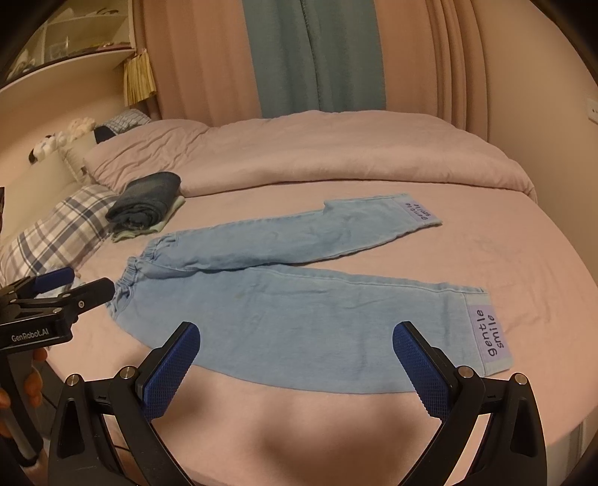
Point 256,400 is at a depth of 26 cm.
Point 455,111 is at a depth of 82 cm.
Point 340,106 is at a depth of 101 cm.
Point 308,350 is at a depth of 30 cm.
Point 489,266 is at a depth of 34 cm.
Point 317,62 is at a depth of 87 cm.
